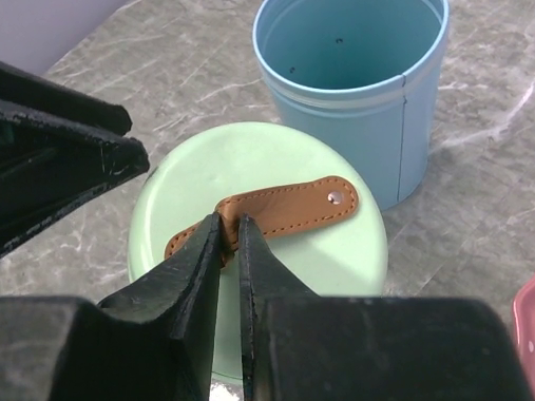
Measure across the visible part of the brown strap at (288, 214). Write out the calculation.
Physical span ≈ 1.9 cm
Endpoints: (281, 186), (294, 233)
Apparent span = √((294 - 281)² + (233 - 186)²) = 49 px
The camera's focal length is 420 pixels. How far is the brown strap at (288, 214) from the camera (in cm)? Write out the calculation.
Distance from the camera = focal length × physical span / apparent span = 420 × 1.9 / 49 = 16.3 cm
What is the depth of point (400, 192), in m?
0.31
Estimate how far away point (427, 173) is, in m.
0.33
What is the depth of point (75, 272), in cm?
38.8
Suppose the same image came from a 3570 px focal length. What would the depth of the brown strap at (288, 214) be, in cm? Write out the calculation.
Distance from the camera = focal length × physical span / apparent span = 3570 × 1.9 / 49 = 138.4 cm
